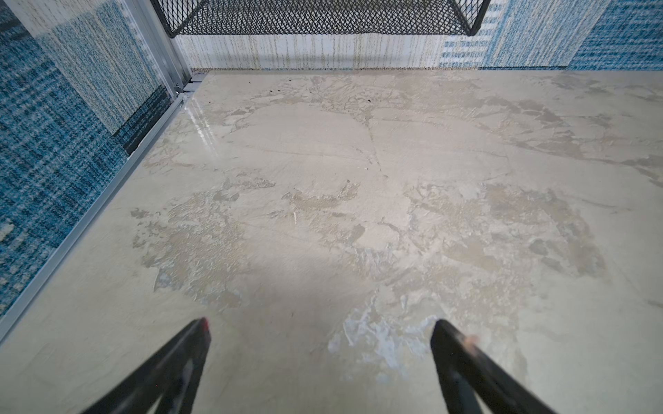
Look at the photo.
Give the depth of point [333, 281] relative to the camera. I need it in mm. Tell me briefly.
Relative to the camera, point [333, 281] sits at a depth of 174 mm.
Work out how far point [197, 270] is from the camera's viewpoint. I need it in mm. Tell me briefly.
Point [197, 270] is at a depth of 184 mm.
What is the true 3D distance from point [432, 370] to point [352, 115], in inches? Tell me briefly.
Point [352, 115] lies at a distance from point [432, 370] of about 10.0 in.
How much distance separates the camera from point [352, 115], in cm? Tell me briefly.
Point [352, 115] sits 29.8 cm from the camera.
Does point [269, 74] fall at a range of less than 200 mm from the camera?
No
